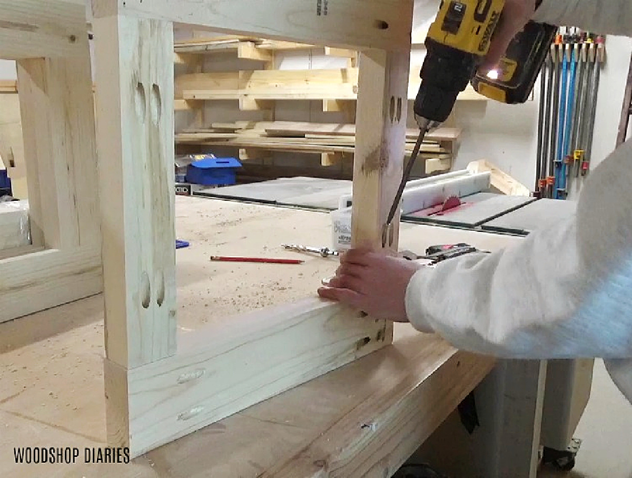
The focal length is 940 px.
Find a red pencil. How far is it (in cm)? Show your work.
Location: (255, 260)
Edge pixels: (210, 258), (304, 261)
Apparent span = sqrt((304 - 210)**2 + (261 - 258)**2) = 94 px
Real span ~ 18.3 cm
Depth = focal length * real span / apparent span = 940 * 18.3 / 94 = 183.0 cm
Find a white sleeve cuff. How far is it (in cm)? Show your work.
Location: (417, 300)
Edge pixels: (418, 330), (419, 269)
Apparent span = sqrt((419 - 418)**2 + (330 - 269)**2) = 61 px
Real span ~ 9.3 cm
Depth = focal length * real span / apparent span = 940 * 9.3 / 61 = 143.3 cm
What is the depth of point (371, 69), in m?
1.51
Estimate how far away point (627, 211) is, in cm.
125.8
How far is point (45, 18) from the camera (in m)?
1.59
